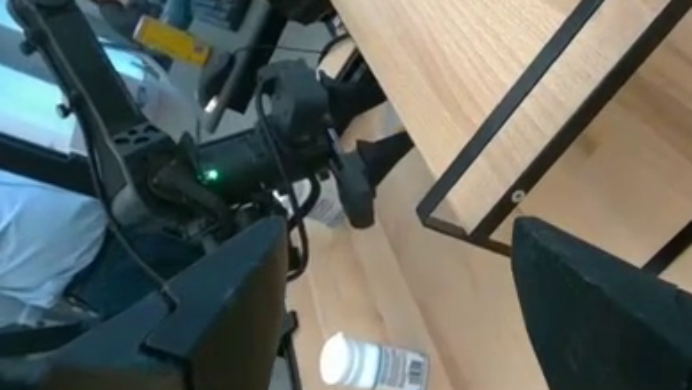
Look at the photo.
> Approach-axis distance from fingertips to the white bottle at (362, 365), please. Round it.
Approximately 0.28 m.
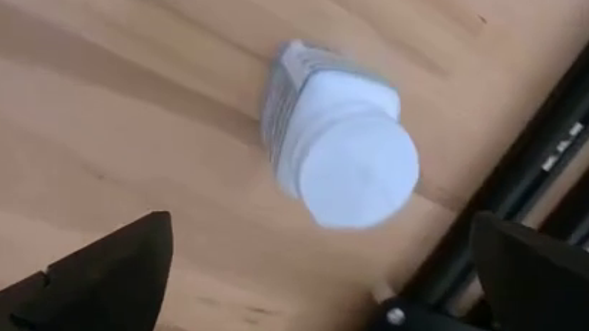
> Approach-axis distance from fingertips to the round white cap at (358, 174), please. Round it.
Approximately 0.04 m.
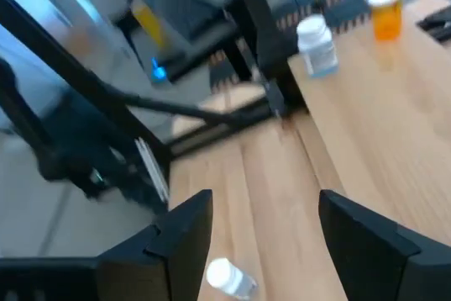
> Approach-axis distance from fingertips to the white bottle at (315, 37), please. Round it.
Approximately 0.33 m.
